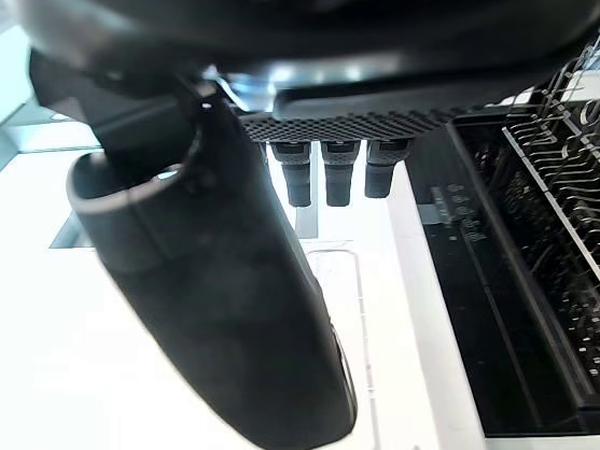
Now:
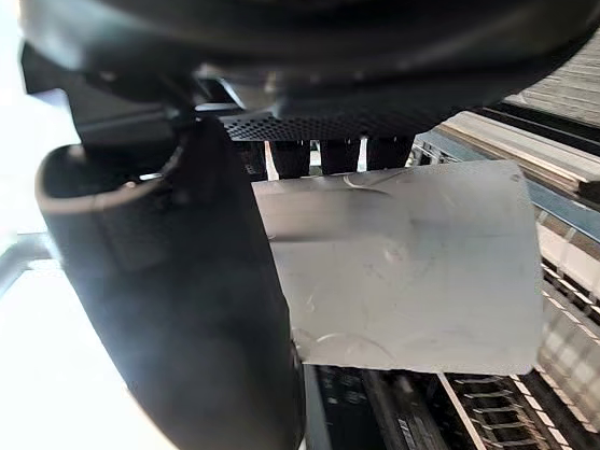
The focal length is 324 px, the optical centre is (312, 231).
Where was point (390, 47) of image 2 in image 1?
on the gripper
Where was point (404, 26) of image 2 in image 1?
on the gripper
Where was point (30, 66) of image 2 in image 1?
on the gripper
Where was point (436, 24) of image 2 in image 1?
on the gripper
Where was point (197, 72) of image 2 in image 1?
on the gripper
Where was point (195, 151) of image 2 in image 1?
on the gripper
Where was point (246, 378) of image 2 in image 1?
on the gripper
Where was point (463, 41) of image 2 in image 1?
on the gripper
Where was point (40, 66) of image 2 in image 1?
on the gripper
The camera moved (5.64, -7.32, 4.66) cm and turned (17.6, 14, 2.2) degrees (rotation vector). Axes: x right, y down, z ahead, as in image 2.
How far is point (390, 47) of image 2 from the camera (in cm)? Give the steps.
Same point in image 1: it moves with the camera, so can't triangulate
Estimated depth ≈ 4.6 cm
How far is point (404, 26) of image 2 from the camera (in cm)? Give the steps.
Same point in image 1: it moves with the camera, so can't triangulate
Estimated depth ≈ 4.3 cm
